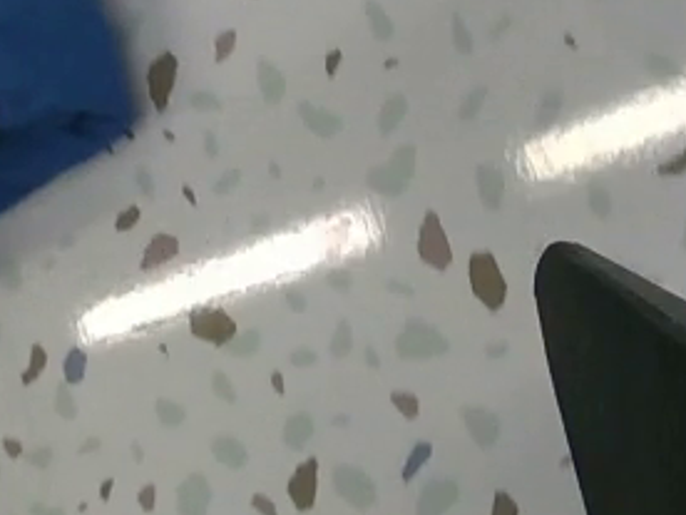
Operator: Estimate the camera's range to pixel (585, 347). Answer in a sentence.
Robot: The camera is separated from pixel (585, 347) by 0.134m.
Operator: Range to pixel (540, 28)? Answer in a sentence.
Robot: Relative to the camera, pixel (540, 28) sits at a depth of 0.337m.
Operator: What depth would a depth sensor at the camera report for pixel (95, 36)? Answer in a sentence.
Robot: Relative to the camera, pixel (95, 36) sits at a depth of 0.378m.
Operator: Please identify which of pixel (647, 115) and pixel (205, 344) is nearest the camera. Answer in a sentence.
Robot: Pixel (647, 115) and pixel (205, 344) differ in depth, and the closer of them is pixel (647, 115).
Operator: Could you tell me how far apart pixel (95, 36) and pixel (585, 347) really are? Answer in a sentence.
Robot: The Euclidean distance from pixel (95, 36) to pixel (585, 347) measures 0.294m.
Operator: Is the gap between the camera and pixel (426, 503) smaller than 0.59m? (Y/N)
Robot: Y.
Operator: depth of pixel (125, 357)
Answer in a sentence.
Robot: Relative to the camera, pixel (125, 357) sits at a depth of 0.408m.
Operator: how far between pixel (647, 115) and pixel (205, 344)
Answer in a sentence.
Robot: Pixel (647, 115) and pixel (205, 344) are 0.188m apart.
